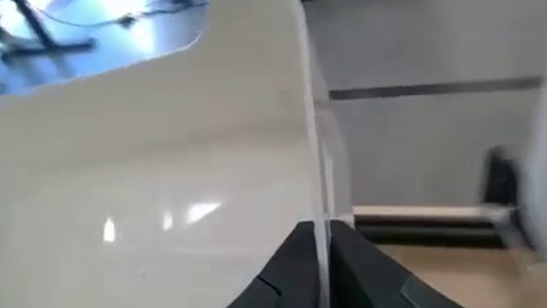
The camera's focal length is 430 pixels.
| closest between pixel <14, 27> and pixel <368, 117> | Pixel <368, 117> |
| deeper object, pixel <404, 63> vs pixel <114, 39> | Pixel <114, 39> |
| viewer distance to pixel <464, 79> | 1.96 m |
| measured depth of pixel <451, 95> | 1.89 m |
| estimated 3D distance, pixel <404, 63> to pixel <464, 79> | 0.32 m |
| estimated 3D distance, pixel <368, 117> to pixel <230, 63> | 1.79 m |
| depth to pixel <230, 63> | 0.18 m |
